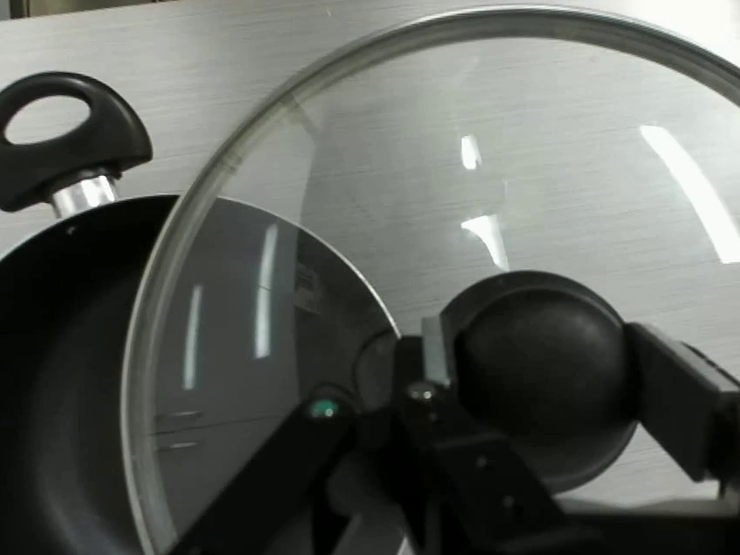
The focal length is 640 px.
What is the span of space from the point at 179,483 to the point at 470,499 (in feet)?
0.505

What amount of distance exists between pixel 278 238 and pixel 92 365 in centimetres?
23.5

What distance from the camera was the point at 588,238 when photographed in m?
0.430

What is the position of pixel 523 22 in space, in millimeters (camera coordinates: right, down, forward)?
(54, -90, 223)

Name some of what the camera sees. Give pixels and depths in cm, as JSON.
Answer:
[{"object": "pot", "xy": [27, 408], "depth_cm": 38.6}]

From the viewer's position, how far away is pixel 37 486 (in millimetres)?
383

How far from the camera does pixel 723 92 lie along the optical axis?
0.211m

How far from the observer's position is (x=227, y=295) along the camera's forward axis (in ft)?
0.742

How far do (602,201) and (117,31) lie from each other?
0.351 meters

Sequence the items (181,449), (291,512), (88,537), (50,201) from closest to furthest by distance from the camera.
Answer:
(291,512) → (181,449) → (50,201) → (88,537)

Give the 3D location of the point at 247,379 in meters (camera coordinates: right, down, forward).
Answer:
(-0.041, 0.035, 0.221)

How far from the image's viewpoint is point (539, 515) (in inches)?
3.34

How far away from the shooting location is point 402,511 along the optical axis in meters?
0.120

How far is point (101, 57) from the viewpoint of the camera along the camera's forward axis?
1.474ft

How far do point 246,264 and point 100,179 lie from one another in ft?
0.483

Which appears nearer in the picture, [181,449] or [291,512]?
[291,512]

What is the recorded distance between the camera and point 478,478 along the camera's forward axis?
3.65 inches

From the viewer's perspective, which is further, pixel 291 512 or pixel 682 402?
pixel 682 402
